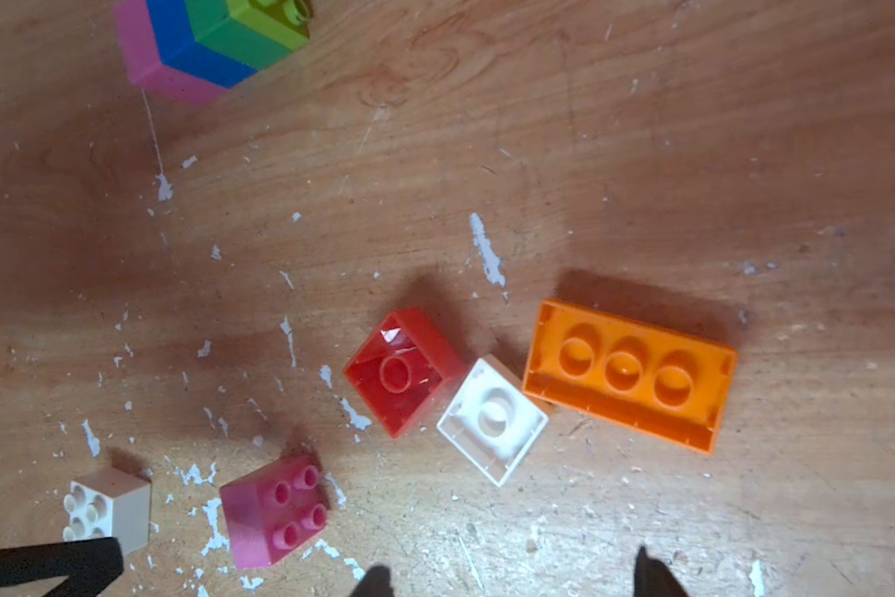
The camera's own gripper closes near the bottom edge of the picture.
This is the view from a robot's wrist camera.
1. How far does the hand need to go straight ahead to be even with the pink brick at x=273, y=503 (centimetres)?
It's 8.3 centimetres.
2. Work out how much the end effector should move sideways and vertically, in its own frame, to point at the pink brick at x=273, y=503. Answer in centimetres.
Shift 9.8 centimetres left and 6.9 centimetres down.
